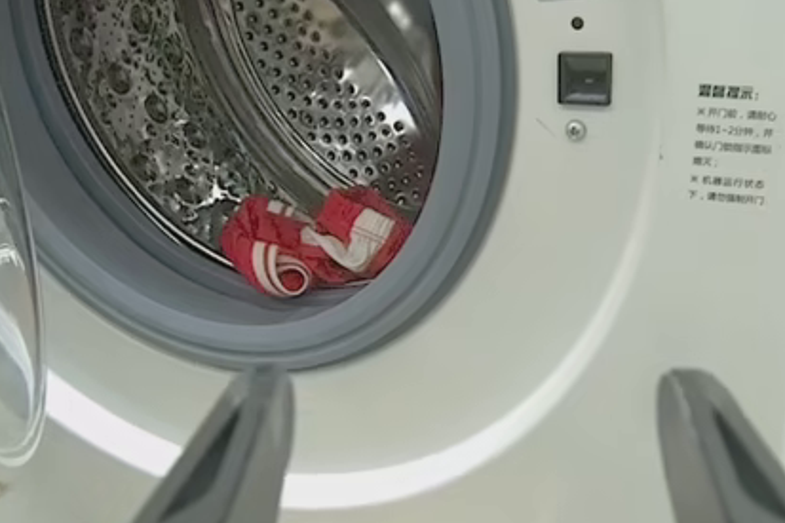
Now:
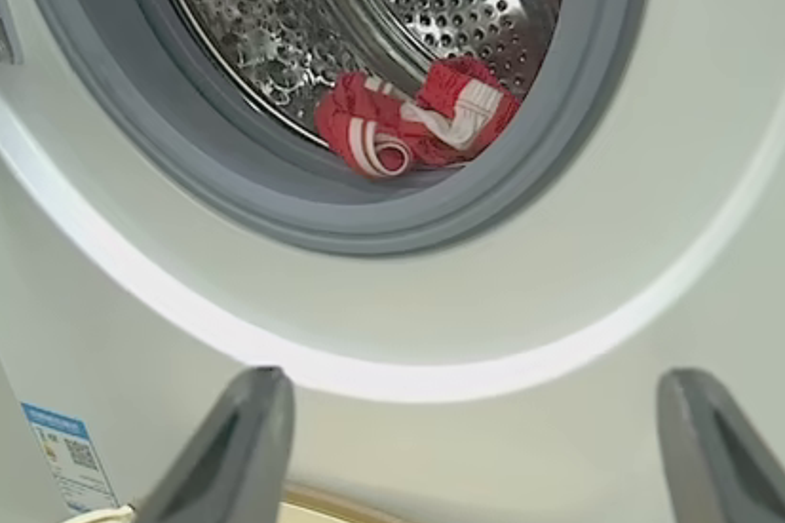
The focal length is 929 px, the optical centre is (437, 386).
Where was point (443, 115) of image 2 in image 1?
[340, 239]
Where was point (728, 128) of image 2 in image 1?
[586, 263]
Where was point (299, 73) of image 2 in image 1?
[206, 188]
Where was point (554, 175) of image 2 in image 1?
[437, 301]
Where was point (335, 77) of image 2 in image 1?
[241, 195]
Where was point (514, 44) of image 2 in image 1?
[410, 161]
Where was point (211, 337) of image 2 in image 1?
[121, 450]
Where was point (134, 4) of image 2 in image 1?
[46, 138]
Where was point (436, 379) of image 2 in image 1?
[336, 485]
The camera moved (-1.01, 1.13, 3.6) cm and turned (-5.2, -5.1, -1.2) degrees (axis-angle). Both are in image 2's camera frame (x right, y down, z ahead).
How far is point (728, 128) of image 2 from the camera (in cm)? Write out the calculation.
In image 1: (586, 263)
Lens distortion: small
With the camera's turn undone = (586, 263) rotated by (5.2, 5.1, 1.2) degrees = (679, 177)
Disparity in x = 679 - 728 = -49 px
Pixels from centre = 679 - 437 = 242 px
Depth = (focal length * move right - pixels from centre * move ahead) / disparity = (929 * (-1.01) - 242 * 3.6) / (-49) = (-938.29 - 871.2) / (-49) = -1809.49 / (-49) = 36.9 cm
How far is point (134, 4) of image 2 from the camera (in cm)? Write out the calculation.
In image 1: (46, 138)
Lens distortion: small
With the camera's turn undone = (46, 138) rotated by (5.2, 5.1, 1.2) degrees = (137, 48)
Disparity in y = 48 - 4 = 44 px
Pixels from centre = 48 - 386 = -338 px
Depth = (focal length * move down - pixels from centre * move ahead) / disparity = (929 * 1.13 - (-338) * 3.6) / 44 = (1049.77 - (-1216.8)) / 44 = 2266.57 / 44 = 51.5 cm
